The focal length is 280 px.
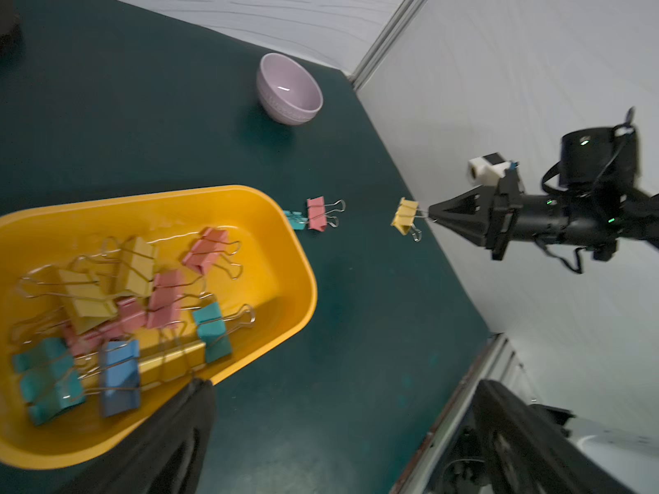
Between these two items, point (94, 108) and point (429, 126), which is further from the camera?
point (429, 126)

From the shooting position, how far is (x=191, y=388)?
90 millimetres

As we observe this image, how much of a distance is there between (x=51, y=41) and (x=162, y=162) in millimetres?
170

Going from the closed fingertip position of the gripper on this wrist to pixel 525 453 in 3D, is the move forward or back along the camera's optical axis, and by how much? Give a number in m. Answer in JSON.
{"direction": "back", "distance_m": 0.027}

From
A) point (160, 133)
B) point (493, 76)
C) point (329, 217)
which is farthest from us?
point (493, 76)

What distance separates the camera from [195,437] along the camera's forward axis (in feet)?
0.294

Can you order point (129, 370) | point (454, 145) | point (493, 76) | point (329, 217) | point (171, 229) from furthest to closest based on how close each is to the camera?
point (454, 145) > point (493, 76) > point (329, 217) > point (171, 229) > point (129, 370)

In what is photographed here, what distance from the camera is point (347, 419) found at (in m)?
0.342

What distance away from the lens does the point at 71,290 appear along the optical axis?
0.229 meters

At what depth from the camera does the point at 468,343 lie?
54.5cm

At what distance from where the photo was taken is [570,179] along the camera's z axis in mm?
300

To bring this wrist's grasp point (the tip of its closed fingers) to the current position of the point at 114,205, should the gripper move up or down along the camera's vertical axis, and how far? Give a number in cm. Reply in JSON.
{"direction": "up", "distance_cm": 8.0}

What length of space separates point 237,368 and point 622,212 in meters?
0.408

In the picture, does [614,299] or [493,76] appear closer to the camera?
[614,299]

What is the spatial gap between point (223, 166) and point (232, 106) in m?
0.120

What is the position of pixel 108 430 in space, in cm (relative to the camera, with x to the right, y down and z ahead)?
(-15.4, 12.1, 20.7)

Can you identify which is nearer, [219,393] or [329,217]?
[219,393]

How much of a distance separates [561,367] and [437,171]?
47.5cm

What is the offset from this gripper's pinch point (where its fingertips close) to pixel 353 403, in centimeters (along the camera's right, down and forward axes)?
(2.5, 13.7, 25.8)

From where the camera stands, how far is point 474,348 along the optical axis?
551mm

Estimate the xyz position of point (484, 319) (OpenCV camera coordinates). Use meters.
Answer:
(0.353, 0.154, 0.616)

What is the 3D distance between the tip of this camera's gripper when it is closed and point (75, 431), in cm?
23.3

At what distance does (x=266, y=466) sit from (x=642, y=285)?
25.12 inches

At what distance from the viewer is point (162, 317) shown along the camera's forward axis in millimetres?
264

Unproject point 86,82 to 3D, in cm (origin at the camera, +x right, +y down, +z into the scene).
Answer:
(-27.9, -17.9, 33.0)

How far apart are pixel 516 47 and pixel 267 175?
1.739 ft

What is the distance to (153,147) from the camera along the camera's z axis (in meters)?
0.344
